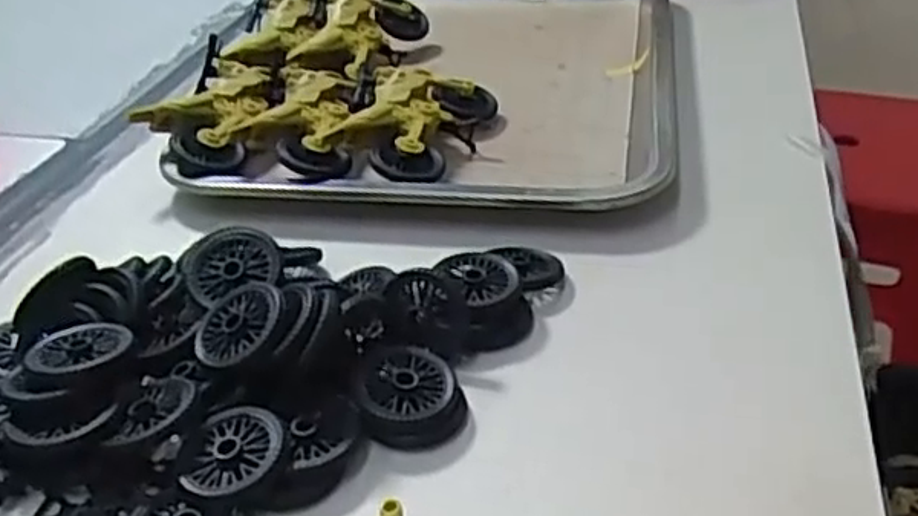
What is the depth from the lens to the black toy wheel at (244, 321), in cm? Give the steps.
Edge pixels: (195, 357), (283, 297)
Real size across the view: about 3.9 cm
Apparent size = sqrt((283 - 195)^2 + (357 - 297)^2) = 107 px
Focal length: about 950 px
Distance from the camera = focal length * real size / apparent size = 950 * 3.9 / 107 = 34.6 cm
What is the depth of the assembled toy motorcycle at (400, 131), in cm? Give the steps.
Edge pixels: (303, 142), (475, 143)
Real size across the view: about 9.2 cm
Apparent size = sqrt((475 - 303)^2 + (143 - 142)^2) = 172 px
Distance from the camera = focal length * real size / apparent size = 950 * 9.2 / 172 = 50.8 cm
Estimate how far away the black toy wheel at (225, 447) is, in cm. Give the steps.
Edge pixels: (189, 452), (287, 452)
Real size across the view: about 3.3 cm
Apparent size = 287 - 189 = 98 px
Distance from the camera = focal length * real size / apparent size = 950 * 3.3 / 98 = 32.0 cm
